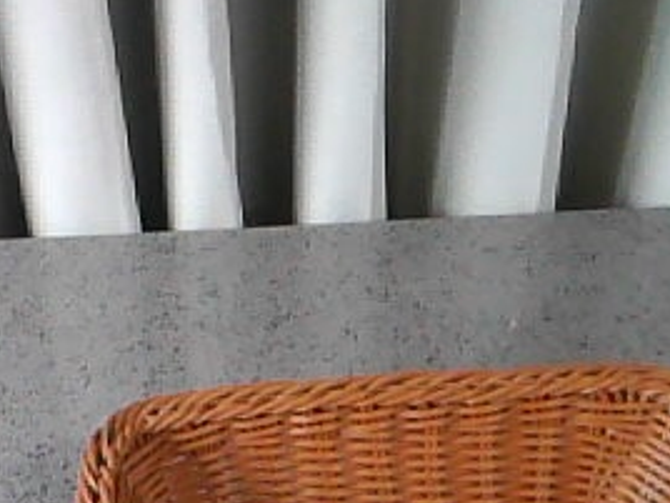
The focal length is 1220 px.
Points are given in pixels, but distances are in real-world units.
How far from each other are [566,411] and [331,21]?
0.799ft

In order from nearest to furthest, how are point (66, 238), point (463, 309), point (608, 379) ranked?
point (608, 379) → point (463, 309) → point (66, 238)

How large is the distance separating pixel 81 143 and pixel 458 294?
21.2cm

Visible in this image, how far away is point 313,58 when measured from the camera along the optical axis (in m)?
0.64

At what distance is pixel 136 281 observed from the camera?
2.083 feet

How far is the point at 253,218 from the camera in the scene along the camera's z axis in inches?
27.57

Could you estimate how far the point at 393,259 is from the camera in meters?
0.65

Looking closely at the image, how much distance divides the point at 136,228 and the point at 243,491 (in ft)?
0.81

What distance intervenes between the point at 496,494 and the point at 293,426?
85 millimetres

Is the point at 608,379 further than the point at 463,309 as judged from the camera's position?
No

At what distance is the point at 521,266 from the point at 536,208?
0.05 m

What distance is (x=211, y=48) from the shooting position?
2.033ft

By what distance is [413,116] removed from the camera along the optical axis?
673 mm

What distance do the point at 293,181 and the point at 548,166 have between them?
139mm

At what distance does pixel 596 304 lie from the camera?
2.045 feet

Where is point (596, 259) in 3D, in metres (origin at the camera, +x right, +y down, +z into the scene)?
(0.137, 0.004, 0.655)

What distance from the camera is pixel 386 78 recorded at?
2.145 feet

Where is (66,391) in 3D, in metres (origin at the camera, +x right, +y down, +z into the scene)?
(-0.126, 0.065, 0.565)

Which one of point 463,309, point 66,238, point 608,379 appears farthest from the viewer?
point 66,238

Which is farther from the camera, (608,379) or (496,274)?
(496,274)

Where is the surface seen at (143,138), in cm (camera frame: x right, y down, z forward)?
(-10.4, -6.1, 66.6)

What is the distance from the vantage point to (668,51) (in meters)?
0.66

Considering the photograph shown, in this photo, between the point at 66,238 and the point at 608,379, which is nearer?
the point at 608,379
